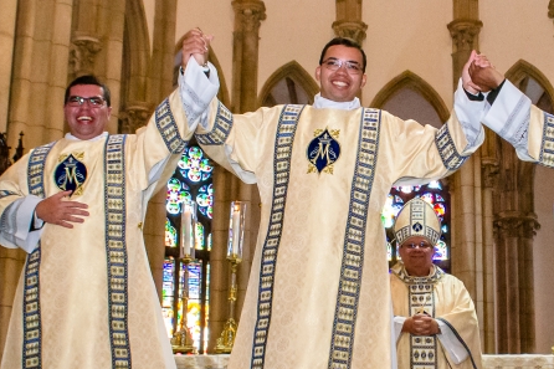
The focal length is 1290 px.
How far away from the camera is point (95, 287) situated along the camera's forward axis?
5639 mm

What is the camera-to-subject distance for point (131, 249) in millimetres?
5732

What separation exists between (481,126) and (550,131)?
350 mm

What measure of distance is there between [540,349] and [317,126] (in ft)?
53.2

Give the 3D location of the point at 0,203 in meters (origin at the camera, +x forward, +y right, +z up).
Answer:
(5.83, -1.23, -0.08)

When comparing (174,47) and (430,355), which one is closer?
(430,355)

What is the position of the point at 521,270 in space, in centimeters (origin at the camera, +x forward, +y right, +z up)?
(2075, 396, -139)

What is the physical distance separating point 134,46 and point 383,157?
12.9 metres

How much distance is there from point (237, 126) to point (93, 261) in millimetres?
869

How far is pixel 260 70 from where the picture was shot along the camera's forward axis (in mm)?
20256

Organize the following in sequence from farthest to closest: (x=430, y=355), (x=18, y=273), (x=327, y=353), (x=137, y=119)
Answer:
(x=137, y=119) → (x=18, y=273) → (x=430, y=355) → (x=327, y=353)

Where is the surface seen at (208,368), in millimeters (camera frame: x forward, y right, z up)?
(7340, -389, -1041)

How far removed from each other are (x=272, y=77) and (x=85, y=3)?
515 cm

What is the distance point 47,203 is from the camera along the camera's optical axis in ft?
18.3

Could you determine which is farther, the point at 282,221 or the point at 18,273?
the point at 18,273

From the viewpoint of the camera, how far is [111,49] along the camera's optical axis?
15.7 m

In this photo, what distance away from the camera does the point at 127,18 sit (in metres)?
17.7

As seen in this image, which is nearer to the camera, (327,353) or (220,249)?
(327,353)

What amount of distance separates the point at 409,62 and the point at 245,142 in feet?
50.7

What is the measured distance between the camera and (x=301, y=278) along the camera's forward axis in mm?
5273

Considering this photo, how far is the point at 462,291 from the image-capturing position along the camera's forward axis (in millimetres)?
6929

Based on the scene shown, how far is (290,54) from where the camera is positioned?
20.4 m

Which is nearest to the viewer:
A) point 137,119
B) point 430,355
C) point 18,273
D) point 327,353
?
point 327,353
